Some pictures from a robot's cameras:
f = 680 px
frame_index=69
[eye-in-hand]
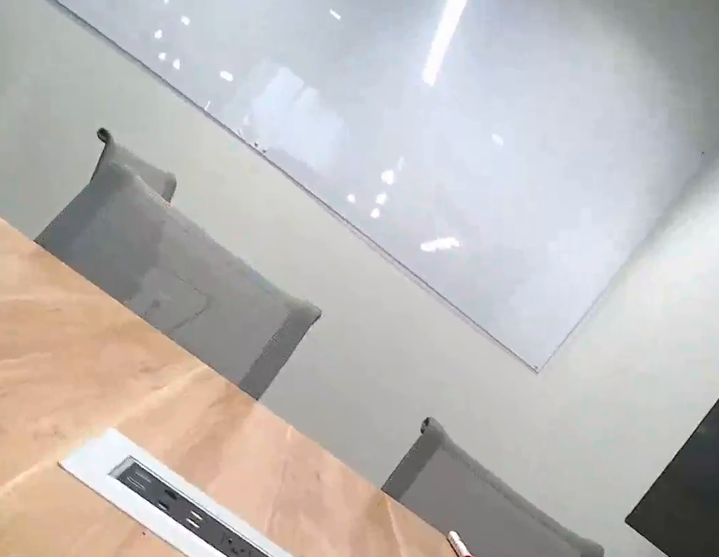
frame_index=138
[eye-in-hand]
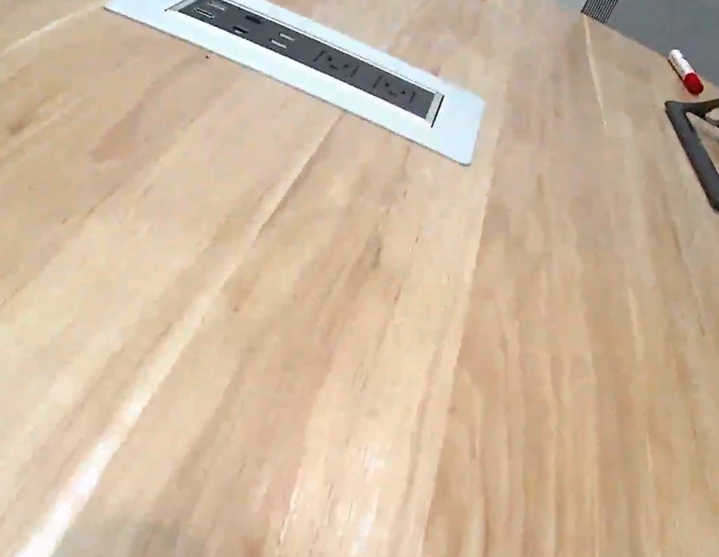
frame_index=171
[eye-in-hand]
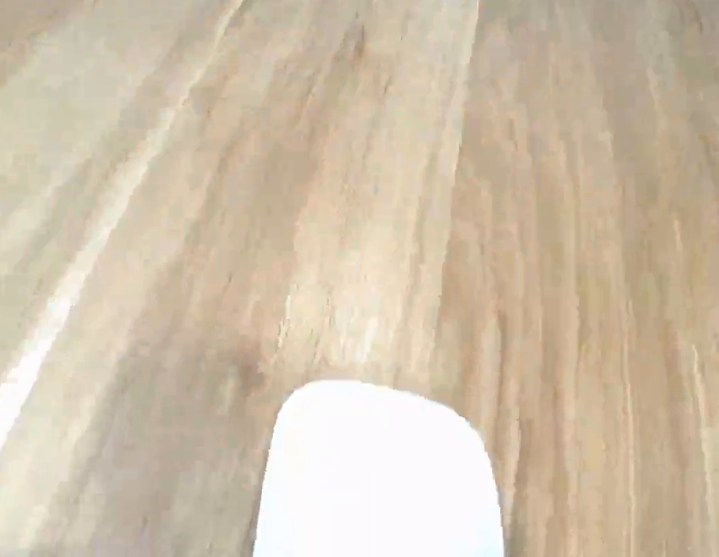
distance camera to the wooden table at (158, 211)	0.2 meters
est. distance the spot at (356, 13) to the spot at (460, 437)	0.2 meters
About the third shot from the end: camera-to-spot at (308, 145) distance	2.8 meters
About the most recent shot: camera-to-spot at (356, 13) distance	0.3 meters
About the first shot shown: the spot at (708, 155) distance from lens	2.9 meters
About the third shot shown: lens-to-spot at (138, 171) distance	0.2 meters
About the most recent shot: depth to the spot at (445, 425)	0.2 meters
